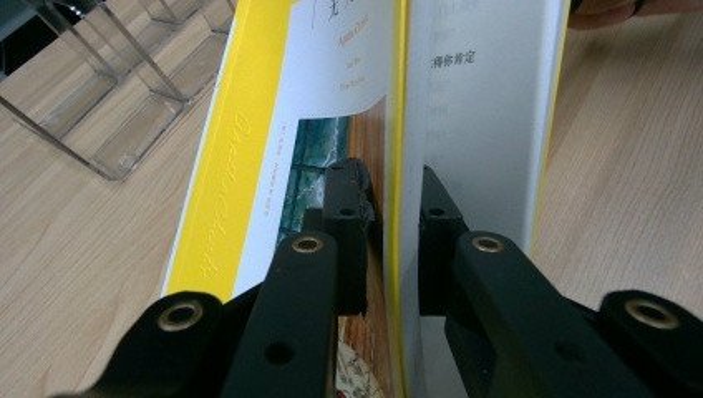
Operator: how much further back is pixel (58, 143) compared to pixel (211, 150)
Robot: About 50 millimeters.
Operator: how much further back is pixel (62, 120) compared to pixel (100, 312)
Robot: About 109 millimeters.
Operator: how much further back is pixel (659, 45) compared to pixel (239, 92)
Robot: About 36 millimeters.
Operator: From the camera, how far is pixel (607, 133)?
Robot: About 192 millimeters.
Operator: Using depth, how far is pixel (659, 45) from pixel (211, 150)?
Robot: About 261 millimeters.
